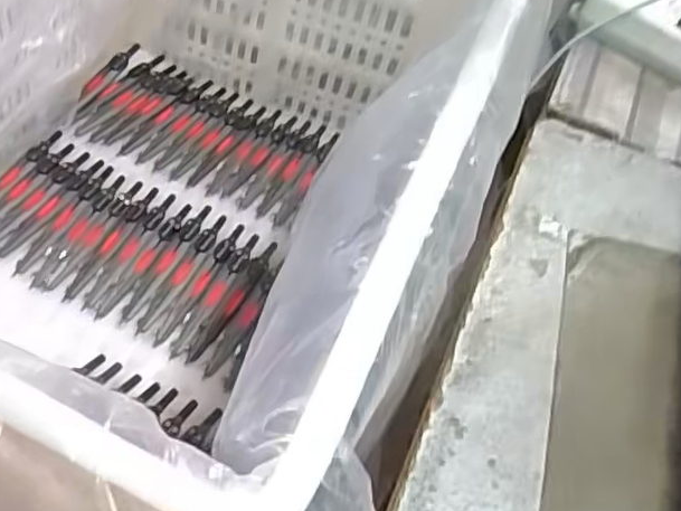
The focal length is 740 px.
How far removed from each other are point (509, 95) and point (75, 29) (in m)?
0.35

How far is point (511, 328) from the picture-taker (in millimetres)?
402

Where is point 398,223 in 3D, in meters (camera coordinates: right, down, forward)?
(0.019, -0.012, 0.294)

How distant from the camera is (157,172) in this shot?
60.6cm

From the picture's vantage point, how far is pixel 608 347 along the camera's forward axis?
40.7 cm

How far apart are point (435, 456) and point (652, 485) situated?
0.10m

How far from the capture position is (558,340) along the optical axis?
0.40m

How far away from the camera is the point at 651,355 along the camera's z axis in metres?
0.41

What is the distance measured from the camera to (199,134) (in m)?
0.64

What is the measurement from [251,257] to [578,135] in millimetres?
233

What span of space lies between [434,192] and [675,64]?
30.8 cm

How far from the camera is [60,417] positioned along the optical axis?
0.702 ft

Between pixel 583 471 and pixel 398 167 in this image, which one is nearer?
pixel 398 167

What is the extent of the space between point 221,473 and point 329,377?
0.160 feet

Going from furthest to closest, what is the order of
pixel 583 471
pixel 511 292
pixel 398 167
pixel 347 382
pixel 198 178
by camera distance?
pixel 198 178 > pixel 511 292 > pixel 583 471 > pixel 398 167 > pixel 347 382

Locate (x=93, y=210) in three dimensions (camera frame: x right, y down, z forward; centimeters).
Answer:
(-19.8, -3.6, 56.4)

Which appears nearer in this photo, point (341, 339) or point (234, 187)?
point (341, 339)

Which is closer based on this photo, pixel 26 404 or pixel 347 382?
pixel 26 404

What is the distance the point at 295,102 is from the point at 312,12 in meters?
0.09

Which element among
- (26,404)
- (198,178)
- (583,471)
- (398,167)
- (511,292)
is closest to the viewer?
(26,404)

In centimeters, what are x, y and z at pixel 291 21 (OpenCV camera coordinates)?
(-4.6, -19.4, 62.7)

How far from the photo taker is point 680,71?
0.55 metres

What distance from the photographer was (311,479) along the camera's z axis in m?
0.23
